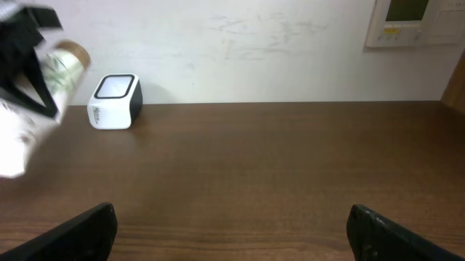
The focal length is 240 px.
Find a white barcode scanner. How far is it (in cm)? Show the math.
Location: (115, 102)
Endpoints: (89, 101), (142, 101)
Size in the image = 142 - 89 = 53 px
Physical size ≈ 11.5 cm
Distance = focal length · physical size / size in the image = 240 · 11.5 / 53 = 52.1 cm
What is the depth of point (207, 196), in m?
0.335
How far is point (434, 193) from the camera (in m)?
0.333
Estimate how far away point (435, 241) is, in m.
0.268
